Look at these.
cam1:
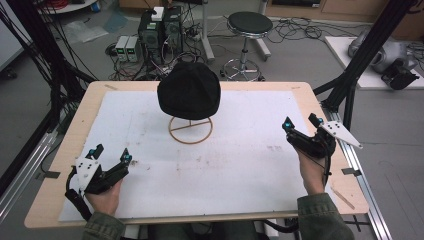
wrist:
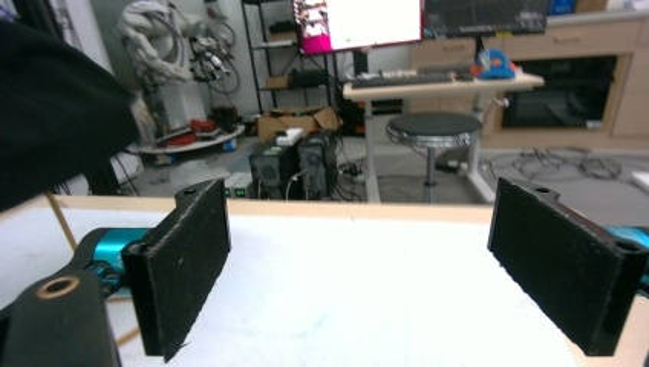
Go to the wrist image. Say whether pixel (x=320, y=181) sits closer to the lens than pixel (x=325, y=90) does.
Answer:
yep
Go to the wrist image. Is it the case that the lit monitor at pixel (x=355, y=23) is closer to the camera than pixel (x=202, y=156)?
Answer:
yep
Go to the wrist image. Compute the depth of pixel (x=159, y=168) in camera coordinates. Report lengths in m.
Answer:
2.76 m
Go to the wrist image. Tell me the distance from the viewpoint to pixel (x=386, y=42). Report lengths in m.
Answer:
1.64 m
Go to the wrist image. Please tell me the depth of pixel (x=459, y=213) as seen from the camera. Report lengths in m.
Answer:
0.47 m
